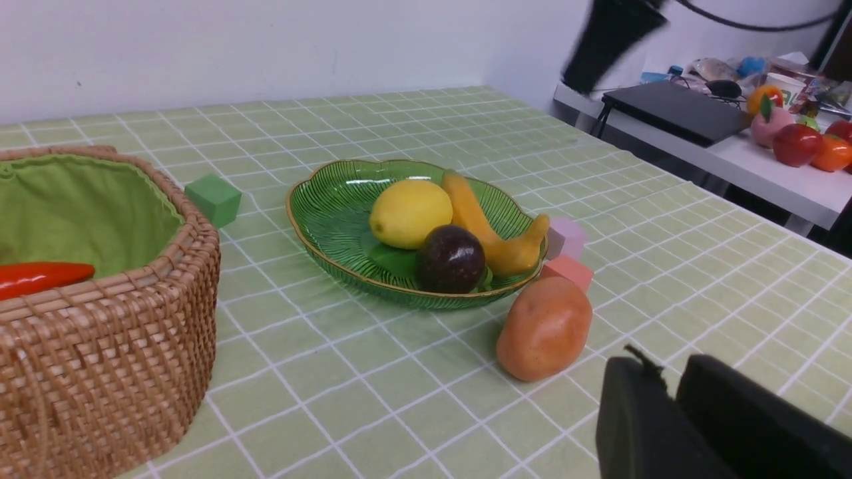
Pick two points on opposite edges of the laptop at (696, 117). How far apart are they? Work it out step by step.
Real span ≈ 24.2 cm
Endpoints: (624, 88), (736, 133)
Span in the image = √((736 - 624)² + (133 - 88)²) = 121 px
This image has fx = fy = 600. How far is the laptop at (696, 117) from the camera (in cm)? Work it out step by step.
Depth = focal length · real span / span in the image = 600 · 24.2 / 121 = 120.0 cm
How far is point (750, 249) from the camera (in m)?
0.775
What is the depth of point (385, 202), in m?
0.553
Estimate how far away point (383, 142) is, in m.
0.796
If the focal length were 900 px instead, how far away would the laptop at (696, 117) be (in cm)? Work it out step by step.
Depth = focal length · real span / span in the image = 900 · 24.2 / 121 = 180.0 cm
